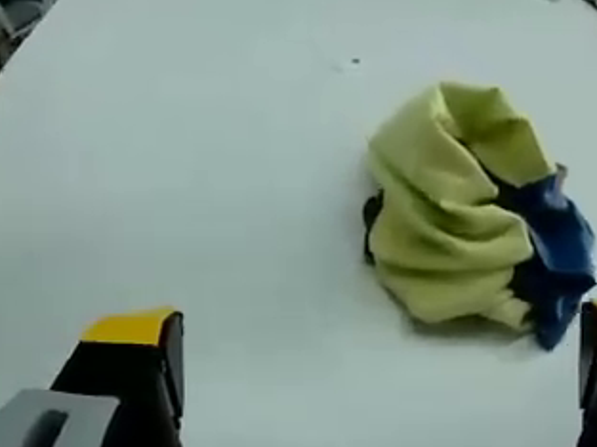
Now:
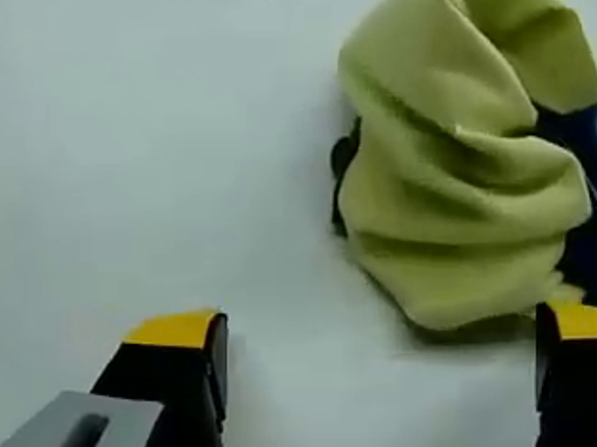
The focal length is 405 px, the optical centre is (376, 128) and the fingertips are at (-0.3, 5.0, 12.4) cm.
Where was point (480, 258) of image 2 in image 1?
[455, 279]
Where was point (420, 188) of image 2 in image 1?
[419, 235]
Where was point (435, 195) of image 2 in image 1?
[428, 240]
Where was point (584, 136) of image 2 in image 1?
[533, 201]
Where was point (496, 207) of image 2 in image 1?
[464, 248]
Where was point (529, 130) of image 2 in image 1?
[491, 200]
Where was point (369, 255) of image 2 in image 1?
[389, 276]
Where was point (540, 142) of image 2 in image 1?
[496, 208]
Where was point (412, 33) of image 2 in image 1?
[414, 141]
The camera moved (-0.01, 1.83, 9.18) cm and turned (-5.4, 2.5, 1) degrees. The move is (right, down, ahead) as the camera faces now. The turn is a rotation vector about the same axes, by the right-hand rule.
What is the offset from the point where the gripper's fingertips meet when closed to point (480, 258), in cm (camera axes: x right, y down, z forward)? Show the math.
In image 1: (455, 279)
Lens distortion: small
With the camera's turn undone = (455, 279) rotated by (5.4, -2.5, -1) degrees = (437, 235)
Shift in x = 437 - 480 = -43 px
Pixels from centre = 437 - 376 = 61 px
Depth = (focal length × move right - pixels from centre × move ahead) / shift = (405 × (-0.01) - 61 × 9.18) / (-43) = (-4.05 - 559.98) / (-43) = -564.03 / (-43) = 13.1 cm
Right of the camera ≈ 3.6 cm
Down from the camera ≈ 4.4 cm
Offset = (right, down, depth) - fingertips = (3.6, 4.4, 13.1) - (-0.3, 5.0, 12.4) = (3.9, -0.6, 0.7) cm
Would closing now pinch that exact spot? maybe
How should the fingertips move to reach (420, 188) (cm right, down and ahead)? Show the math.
In image 1: (419, 235)
Lens distortion: small
With the camera's turn undone = (419, 235) rotated by (5.4, -2.5, -1) degrees = (402, 194)
Shift in x = 402 - 420 = -18 px
Pixels from centre = 402 - 376 = 26 px
Depth = (focal length × move right - pixels from centre × move ahead) / shift = (405 × (-0.01) - 26 × 9.18) / (-18) = (-4.05 - 238.68) / (-18) = -242.73 / (-18) = 13.5 cm
Right of the camera = (x - centre x) × depth / focal length = (420 - 376) × 13.5 / 405 = 1.5 cm
Down from the camera = (y - centre y) × depth / focal length = (188 - 128) × 13.5 / 405 = 2.0 cm
Offset = (right, down, depth) - fingertips = (1.5, 2.0, 13.5) - (-0.3, 5.0, 12.4) = (1.8, -3.0, 1.1) cm
Would closing now pinch that exact spot? no
